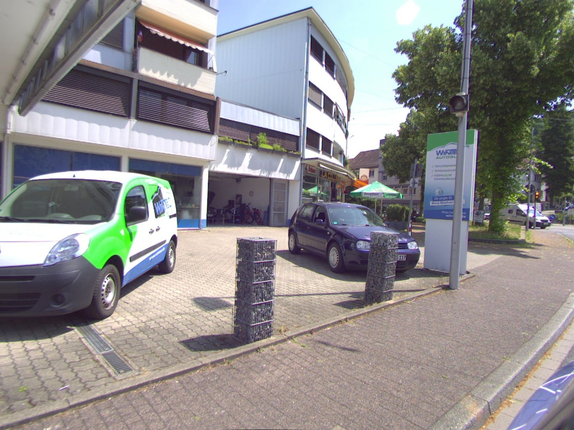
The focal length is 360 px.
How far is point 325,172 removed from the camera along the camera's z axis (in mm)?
23676

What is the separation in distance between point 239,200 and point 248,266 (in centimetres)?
1523

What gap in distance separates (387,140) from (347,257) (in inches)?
1468

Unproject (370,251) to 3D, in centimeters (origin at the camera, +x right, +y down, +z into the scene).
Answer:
(122, 51, 533)

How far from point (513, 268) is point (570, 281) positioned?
4.45 feet

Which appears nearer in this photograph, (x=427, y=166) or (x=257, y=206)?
(x=427, y=166)

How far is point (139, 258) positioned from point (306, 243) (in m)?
4.77

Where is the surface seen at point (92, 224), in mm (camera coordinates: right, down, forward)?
(-2293, 103, 4059)

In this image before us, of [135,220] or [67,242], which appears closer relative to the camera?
[67,242]

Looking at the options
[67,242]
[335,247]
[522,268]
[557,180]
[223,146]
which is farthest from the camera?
[557,180]

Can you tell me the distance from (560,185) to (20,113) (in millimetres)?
98386

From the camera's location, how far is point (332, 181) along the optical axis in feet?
90.3

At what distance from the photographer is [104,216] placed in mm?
4434

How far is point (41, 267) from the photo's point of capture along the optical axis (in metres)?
3.35

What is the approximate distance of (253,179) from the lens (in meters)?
22.1

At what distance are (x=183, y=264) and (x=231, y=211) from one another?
11.9 meters

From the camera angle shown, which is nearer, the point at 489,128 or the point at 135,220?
the point at 135,220

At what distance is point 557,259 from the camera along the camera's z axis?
1132 cm

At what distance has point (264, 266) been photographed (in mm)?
7599

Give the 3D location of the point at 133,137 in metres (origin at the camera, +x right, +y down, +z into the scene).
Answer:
(-5.75, -2.82, 13.00)

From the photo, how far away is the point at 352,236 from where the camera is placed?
7.11 metres

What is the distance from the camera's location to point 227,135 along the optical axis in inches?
668

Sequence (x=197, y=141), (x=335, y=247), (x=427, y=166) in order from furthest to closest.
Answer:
(x=197, y=141) → (x=427, y=166) → (x=335, y=247)
